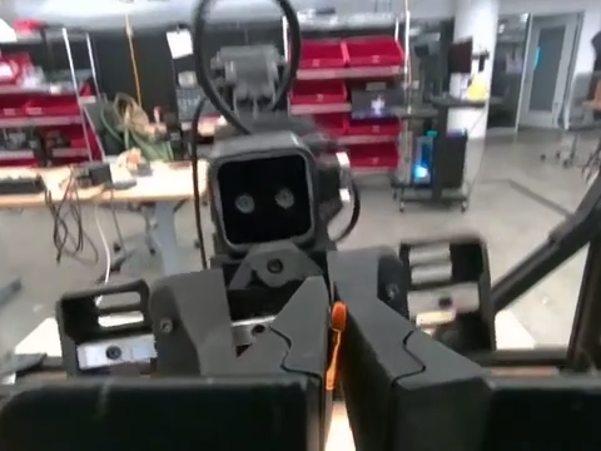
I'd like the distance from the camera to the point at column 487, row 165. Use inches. Around 191 in
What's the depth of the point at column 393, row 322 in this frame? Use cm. Around 8 cm
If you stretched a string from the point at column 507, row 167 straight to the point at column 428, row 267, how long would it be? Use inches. Around 211 in
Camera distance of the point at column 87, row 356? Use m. Around 0.17 m
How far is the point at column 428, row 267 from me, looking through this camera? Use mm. Around 189 mm
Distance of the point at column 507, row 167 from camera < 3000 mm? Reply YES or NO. NO
